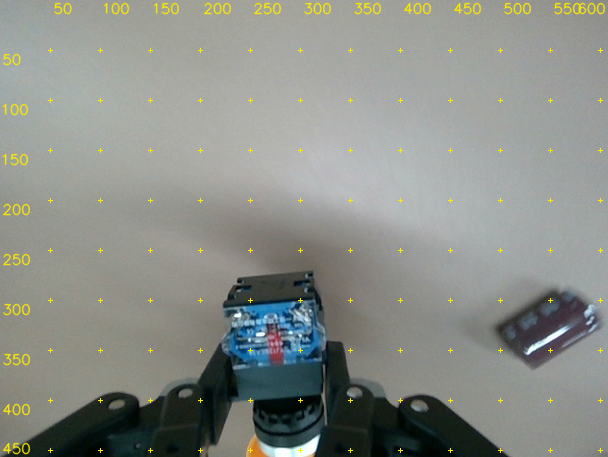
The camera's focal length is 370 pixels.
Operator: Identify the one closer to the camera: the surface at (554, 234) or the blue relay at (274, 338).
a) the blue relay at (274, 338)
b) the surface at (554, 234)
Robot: a
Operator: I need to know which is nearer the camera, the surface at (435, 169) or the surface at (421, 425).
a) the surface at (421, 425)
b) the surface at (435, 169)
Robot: a
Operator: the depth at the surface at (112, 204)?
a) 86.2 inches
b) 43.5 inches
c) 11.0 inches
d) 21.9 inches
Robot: c
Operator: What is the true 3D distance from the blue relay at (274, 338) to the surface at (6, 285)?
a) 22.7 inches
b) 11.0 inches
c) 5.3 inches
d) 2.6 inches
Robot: b
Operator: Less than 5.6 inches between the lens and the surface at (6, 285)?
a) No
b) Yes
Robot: a
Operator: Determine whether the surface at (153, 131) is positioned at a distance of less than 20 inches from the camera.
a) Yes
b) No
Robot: a
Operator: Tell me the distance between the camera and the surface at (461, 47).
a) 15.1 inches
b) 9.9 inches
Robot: b
